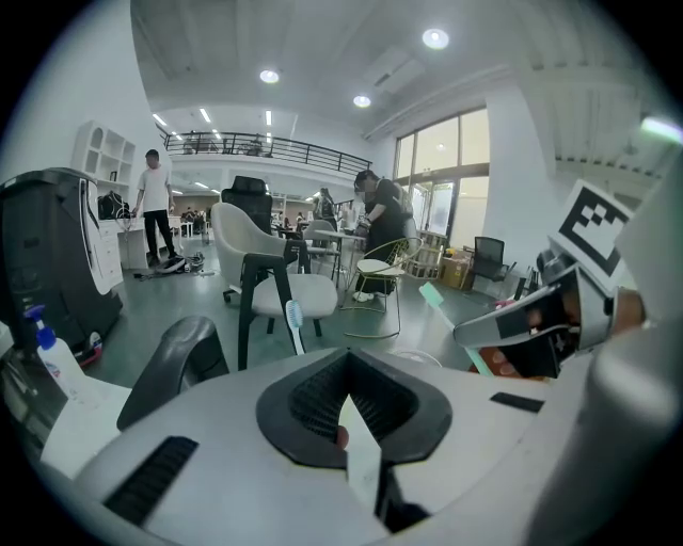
<question>Depth reading at the spot at x=217, y=199?</question>
<answer>4.02m</answer>
<question>Measure the spot at x=217, y=199 to the spot at x=307, y=208, straight line.</question>
<answer>3.01m</answer>
<question>Quick one: the spot at x=457, y=311 nearer the lens than the spot at x=428, y=255? (Y/N)</question>
<answer>Y</answer>
<question>Which one's nearer, the spot at x=465, y=194 or the spot at x=385, y=252?</question>
<answer>the spot at x=385, y=252</answer>
<question>Give me the range from the camera to the spot at x=381, y=135.</question>
<answer>4.91m</answer>
